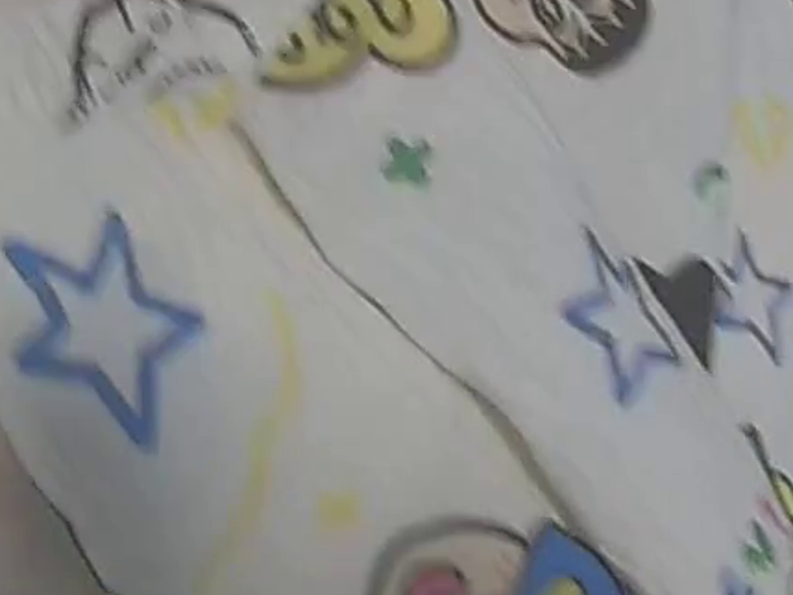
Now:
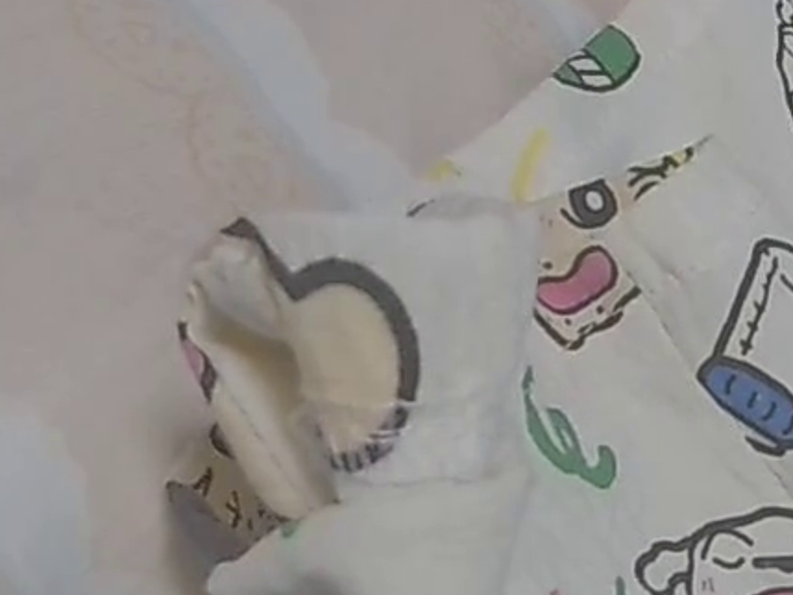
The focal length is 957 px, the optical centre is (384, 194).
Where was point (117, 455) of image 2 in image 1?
[8, 66]
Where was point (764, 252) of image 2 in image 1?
out of view
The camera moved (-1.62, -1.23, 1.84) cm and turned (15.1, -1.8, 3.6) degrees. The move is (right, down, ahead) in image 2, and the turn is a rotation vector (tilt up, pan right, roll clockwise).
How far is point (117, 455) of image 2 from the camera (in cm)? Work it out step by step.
In image 1: (8, 66)
Lens distortion: too large to triangulate
Estimated depth ≈ 11.1 cm
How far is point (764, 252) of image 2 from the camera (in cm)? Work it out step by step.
In image 1: out of view, so can't triangulate
Estimated depth ≈ 17.9 cm
